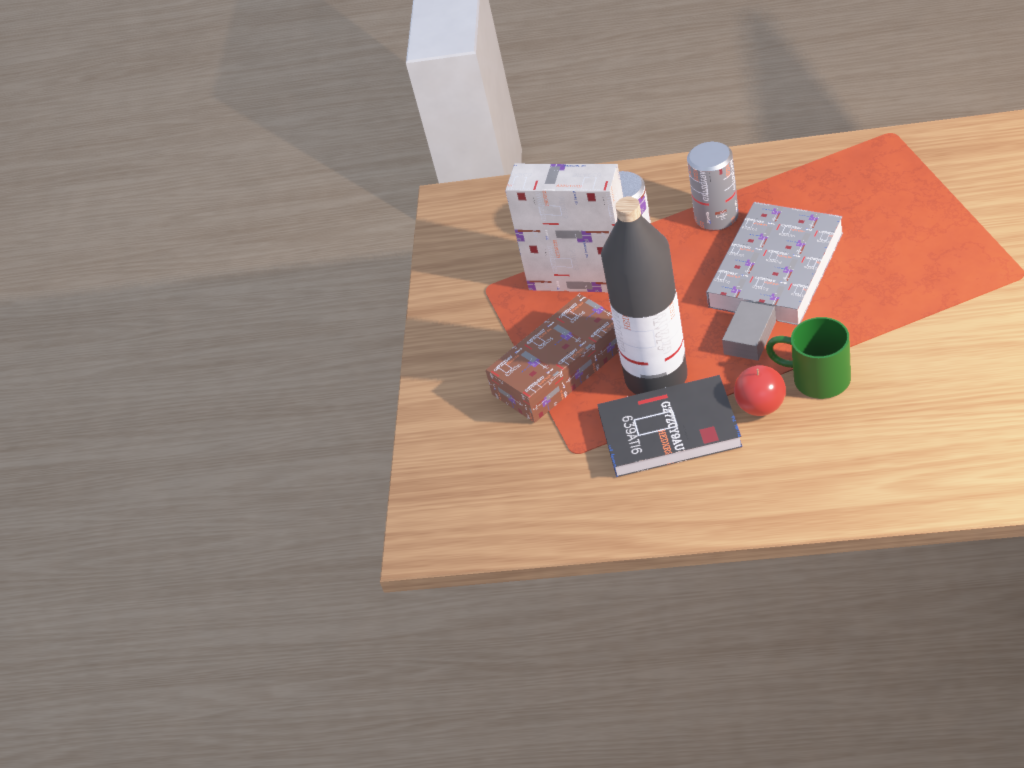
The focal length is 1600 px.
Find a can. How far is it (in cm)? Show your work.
Position in the image: (713, 185)
Edges: (708, 142), (717, 229)
Size in pixels = sqrt((717 - 708)^2 + (229 - 142)^2) = 87 px
Physical size: about 13.2 cm
Distance = focal length * physical size / size in pixels = 1600 * 13.2 / 87 = 242.8 cm
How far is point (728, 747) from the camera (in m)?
2.767
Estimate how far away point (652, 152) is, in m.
3.907
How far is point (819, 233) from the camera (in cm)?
229.7
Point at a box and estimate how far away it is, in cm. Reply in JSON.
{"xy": [563, 222], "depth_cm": 225.4}
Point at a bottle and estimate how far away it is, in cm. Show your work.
Position in the image: (643, 301)
Edges: (609, 299), (674, 287)
Size in pixels = sqrt((674 - 609)^2 + (299 - 287)^2) = 66 px
Physical size: about 8.5 cm
Distance = focal length * physical size / size in pixels = 1600 * 8.5 / 66 = 206.1 cm
